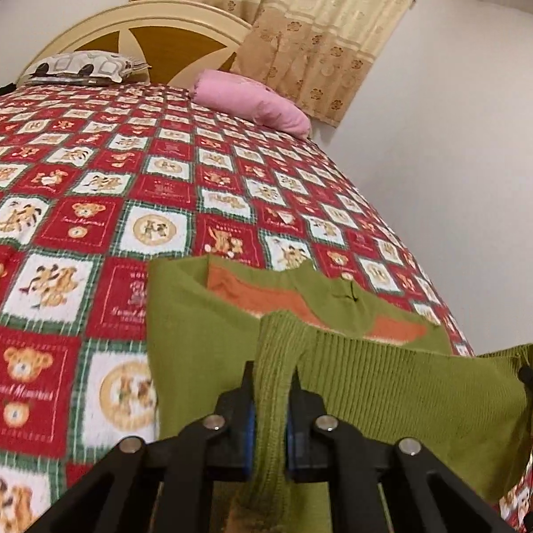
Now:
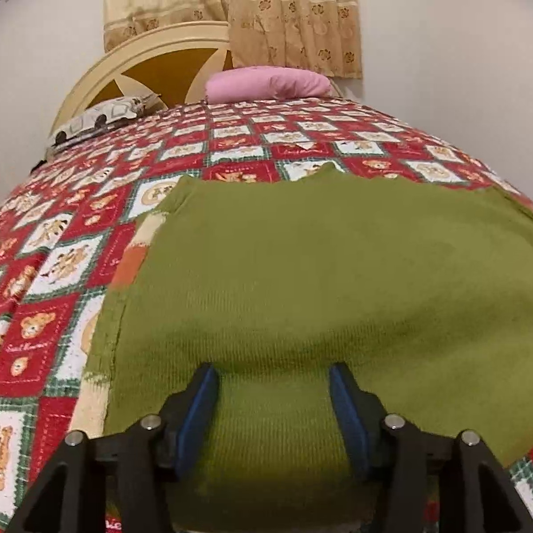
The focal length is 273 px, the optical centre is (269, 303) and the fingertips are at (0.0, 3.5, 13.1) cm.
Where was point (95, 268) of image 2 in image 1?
[91, 308]
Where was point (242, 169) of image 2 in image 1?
[231, 229]
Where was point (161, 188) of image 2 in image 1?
[154, 222]
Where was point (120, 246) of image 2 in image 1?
[118, 290]
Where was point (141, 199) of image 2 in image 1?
[132, 228]
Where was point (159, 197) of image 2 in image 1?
[153, 237]
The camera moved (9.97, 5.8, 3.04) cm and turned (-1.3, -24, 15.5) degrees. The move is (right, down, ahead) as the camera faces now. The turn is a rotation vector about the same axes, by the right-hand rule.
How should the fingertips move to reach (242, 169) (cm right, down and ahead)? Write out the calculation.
In image 1: (231, 229)
Lens distortion: large, but it has little effect on this depth
Without the rotation = (231, 229) rotated by (1.3, 24, -15.5) degrees = (326, 219)
Shift in x = 326 - 242 = 84 px
Pixels from centre = 326 - 269 = 57 px
Depth = (focal length · move right - pixels from centre · move ahead) / shift = (273 · 9.97 - 57 · 3.04) / 84 = (2721.81 - 173.28) / 84 = 2548.53 / 84 = 30.3 cm
Right of the camera ≈ -3.2 cm
Down from the camera ≈ -16.4 cm
From the fingertips = (right, down, depth) - fingertips = (-3.2, -16.4, 30.3) - (0.0, 3.5, 13.1) = (-3.2, -19.9, 17.2) cm
If I closed now, would that point be between the fingertips? no
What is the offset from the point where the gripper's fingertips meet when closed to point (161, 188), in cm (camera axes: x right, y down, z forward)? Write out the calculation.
In image 1: (154, 222)
Lens distortion: large, but it has little effect on this depth
Without the rotation = (154, 222) rotated by (1.3, 24, -15.5) degrees = (257, 239)
Shift in x = 257 - 161 = 96 px
Pixels from centre = 257 - 269 = -12 px
Depth = (focal length · move right - pixels from centre · move ahead) / shift = (273 · 9.97 - (-12) · 3.04) / 96 = (2721.81 - (-36.48)) / 96 = 2758.29 / 96 = 28.7 cm
Right of the camera ≈ -12.9 cm
Down from the camera ≈ -13.8 cm
From the fingertips = (right, down, depth) - fingertips = (-12.9, -13.8, 28.7) - (0.0, 3.5, 13.1) = (-12.9, -17.3, 15.6) cm
If I closed now, would that point be between the fingertips? no
